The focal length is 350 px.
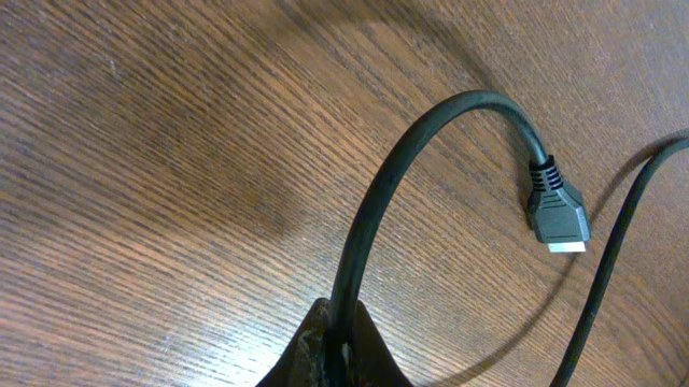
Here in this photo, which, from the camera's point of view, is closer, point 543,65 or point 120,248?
point 120,248

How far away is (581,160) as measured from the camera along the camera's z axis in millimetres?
166

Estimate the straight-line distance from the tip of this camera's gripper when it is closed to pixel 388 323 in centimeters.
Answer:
4.9

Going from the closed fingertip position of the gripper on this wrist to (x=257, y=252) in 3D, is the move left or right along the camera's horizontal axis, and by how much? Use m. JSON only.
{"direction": "left", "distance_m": 0.026}

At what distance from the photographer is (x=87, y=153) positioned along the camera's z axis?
86 millimetres

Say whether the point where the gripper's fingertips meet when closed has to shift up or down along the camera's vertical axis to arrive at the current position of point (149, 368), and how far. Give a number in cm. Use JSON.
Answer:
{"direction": "down", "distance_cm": 1.8}

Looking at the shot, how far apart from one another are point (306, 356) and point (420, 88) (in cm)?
9.4

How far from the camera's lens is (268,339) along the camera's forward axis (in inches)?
4.62

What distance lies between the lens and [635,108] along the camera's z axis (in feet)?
0.575

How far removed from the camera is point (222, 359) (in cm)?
11.2

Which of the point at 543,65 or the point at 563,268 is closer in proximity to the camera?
the point at 543,65

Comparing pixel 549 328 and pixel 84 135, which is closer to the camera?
pixel 84 135

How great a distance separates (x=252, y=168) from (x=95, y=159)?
1.53 inches

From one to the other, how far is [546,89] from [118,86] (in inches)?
6.08

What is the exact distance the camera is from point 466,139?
0.134 m

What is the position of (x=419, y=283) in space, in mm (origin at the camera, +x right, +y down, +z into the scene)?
(30, 36, 140)

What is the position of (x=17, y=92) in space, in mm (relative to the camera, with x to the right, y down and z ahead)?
(-74, -23, 78)

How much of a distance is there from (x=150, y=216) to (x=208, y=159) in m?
0.022

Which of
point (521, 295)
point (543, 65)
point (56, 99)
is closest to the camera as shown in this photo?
point (56, 99)

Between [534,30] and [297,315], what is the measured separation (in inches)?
5.56

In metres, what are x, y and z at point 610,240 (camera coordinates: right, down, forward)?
(0.146, 0.025, 0.191)

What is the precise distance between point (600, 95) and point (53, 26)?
0.203m

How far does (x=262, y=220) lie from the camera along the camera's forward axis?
0.108m

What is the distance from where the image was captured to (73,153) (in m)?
0.085

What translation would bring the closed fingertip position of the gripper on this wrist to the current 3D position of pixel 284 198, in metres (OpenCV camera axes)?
(-0.018, -0.033, 0.014)

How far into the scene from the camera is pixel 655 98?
0.180 meters

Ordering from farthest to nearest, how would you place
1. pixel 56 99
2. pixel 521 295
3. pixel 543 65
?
pixel 521 295 > pixel 543 65 > pixel 56 99
